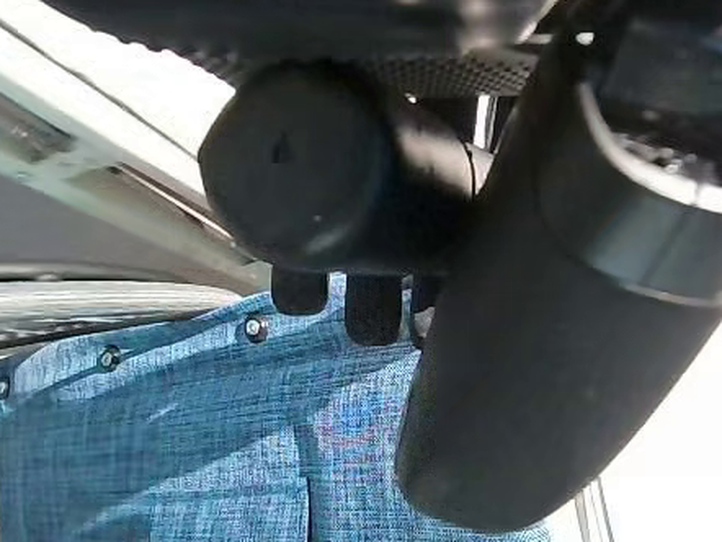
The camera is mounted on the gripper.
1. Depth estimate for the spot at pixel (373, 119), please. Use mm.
Roughly 66 mm from the viewpoint.
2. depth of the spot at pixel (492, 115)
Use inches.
Roughly 4.2 in.
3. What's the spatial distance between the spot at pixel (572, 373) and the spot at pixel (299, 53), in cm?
The distance is about 5.3 cm.
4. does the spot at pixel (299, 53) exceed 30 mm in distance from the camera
yes
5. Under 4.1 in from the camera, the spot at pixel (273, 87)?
yes
